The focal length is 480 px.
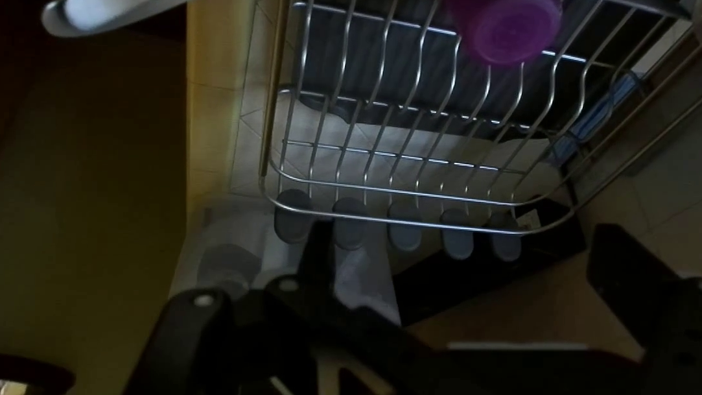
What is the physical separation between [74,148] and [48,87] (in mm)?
208

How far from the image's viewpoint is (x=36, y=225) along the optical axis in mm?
1080

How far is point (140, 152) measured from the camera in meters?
1.222

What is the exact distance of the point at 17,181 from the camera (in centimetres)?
111.7

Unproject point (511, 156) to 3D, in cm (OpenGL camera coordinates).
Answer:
(17.4, 4.4, -50.9)

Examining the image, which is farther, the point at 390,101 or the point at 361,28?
the point at 390,101

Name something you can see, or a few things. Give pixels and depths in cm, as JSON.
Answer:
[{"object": "purple cup", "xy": [513, 27], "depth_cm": 26.9}]

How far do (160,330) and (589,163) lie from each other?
0.490 meters

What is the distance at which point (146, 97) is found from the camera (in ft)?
4.299

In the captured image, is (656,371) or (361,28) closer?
(656,371)

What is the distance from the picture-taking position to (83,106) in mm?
1256

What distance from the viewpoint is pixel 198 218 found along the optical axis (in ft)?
2.206

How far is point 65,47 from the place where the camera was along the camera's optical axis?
1.337 meters

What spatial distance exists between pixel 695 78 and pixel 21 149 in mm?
1313

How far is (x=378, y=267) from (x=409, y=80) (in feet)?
1.103

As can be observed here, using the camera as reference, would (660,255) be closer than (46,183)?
Yes

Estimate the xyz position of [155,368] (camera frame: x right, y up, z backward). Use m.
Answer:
(-0.036, -0.031, -0.089)

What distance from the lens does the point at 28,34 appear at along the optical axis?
1242 mm
